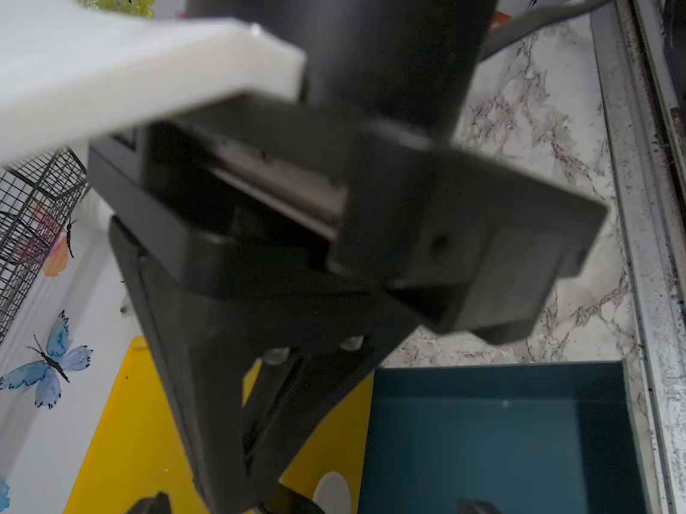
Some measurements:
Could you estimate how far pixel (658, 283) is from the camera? About 36.5 cm
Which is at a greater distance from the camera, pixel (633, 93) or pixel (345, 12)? Pixel (633, 93)
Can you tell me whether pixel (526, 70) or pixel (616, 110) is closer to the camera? Pixel (616, 110)
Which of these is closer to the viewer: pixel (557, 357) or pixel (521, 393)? Pixel (521, 393)
